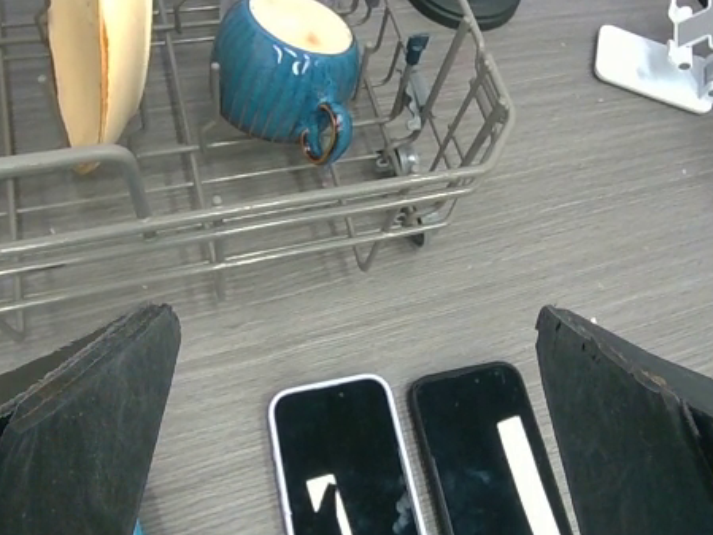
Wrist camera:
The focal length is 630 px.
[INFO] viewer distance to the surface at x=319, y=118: 35.1 centimetres
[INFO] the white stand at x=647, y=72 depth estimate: 53.2 centimetres
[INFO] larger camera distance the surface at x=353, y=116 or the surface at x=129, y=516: the surface at x=353, y=116
